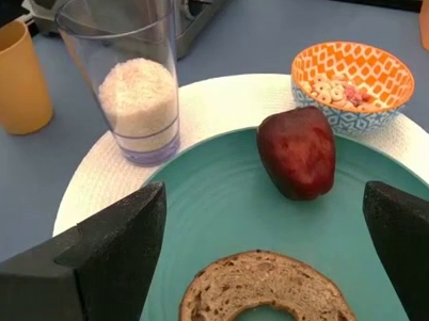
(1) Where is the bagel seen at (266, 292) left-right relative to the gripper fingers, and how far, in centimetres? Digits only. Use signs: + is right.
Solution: 1.2
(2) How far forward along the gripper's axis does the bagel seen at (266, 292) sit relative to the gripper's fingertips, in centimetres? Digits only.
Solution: 8.1
